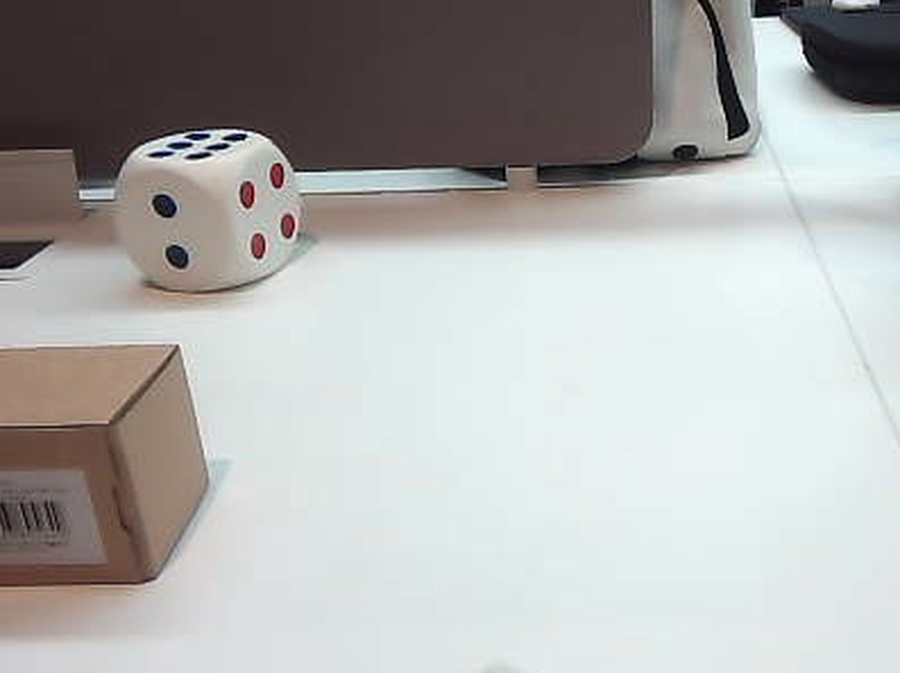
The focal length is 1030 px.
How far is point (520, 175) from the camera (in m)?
0.779
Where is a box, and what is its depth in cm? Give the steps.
Location: (32, 465)
Endpoints: (28, 350), (31, 583)
Apparent size = sqrt((31 - 28)**2 + (583 - 350)**2) = 233 px
Actual size ~ 8.9 cm
Depth = focal length * actual size / apparent size = 1030 * 8.9 / 233 = 39.3 cm
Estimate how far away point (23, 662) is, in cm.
34.5
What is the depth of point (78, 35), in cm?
73.1
